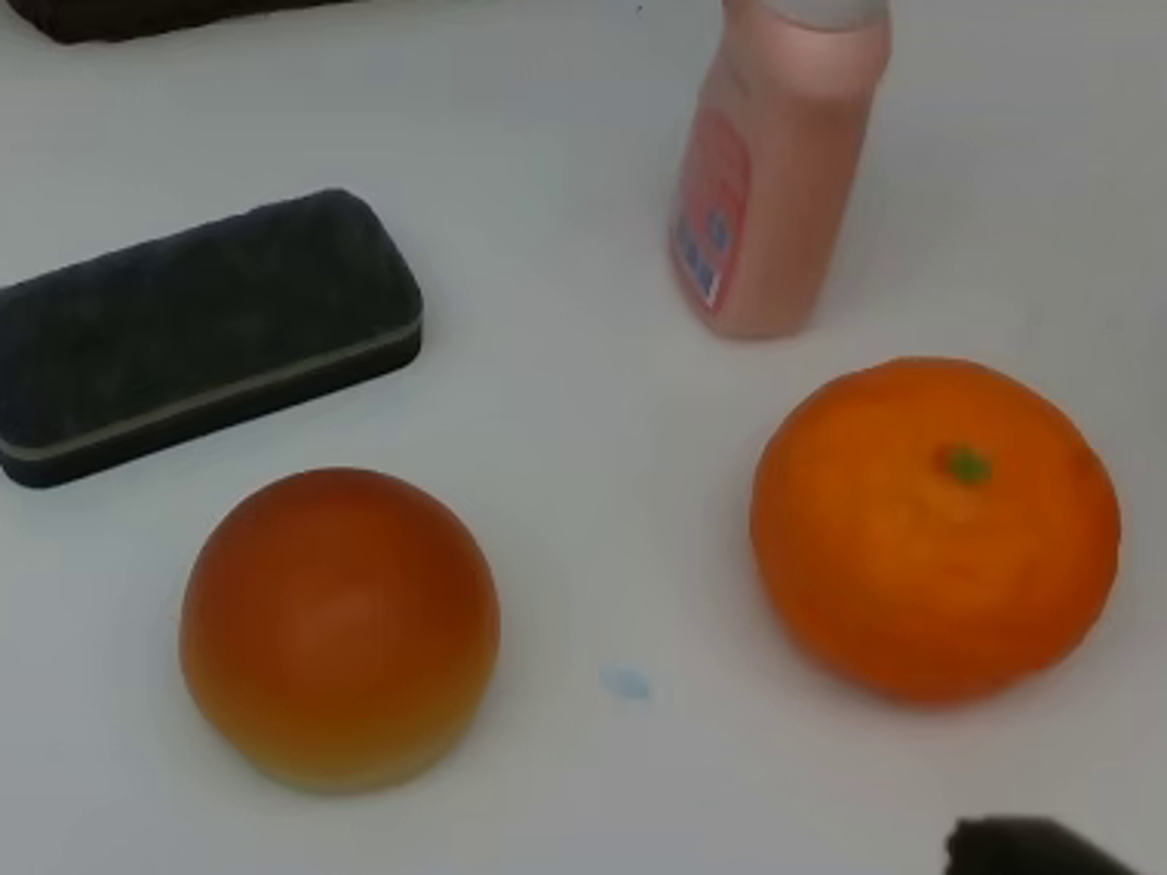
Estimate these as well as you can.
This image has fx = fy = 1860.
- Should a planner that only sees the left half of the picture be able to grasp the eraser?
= yes
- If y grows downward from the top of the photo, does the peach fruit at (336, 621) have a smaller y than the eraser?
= no
